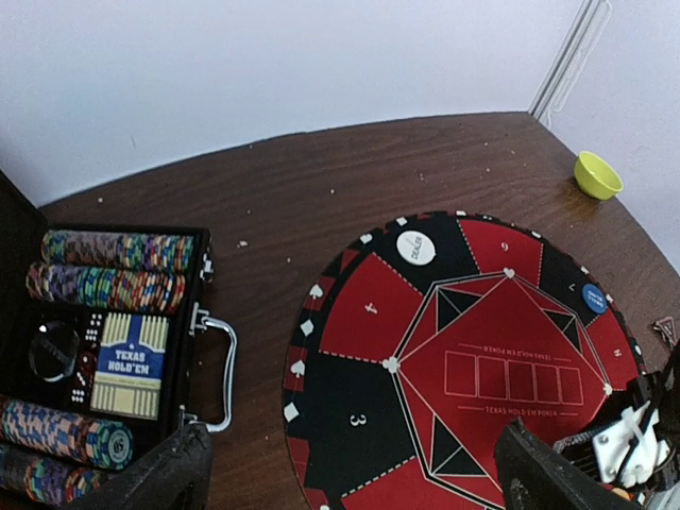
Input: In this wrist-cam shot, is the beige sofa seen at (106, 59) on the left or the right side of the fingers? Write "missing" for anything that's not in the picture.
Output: missing
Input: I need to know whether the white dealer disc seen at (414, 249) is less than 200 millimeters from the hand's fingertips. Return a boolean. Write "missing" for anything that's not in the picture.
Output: False
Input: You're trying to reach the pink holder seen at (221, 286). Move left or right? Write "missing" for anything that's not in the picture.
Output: missing
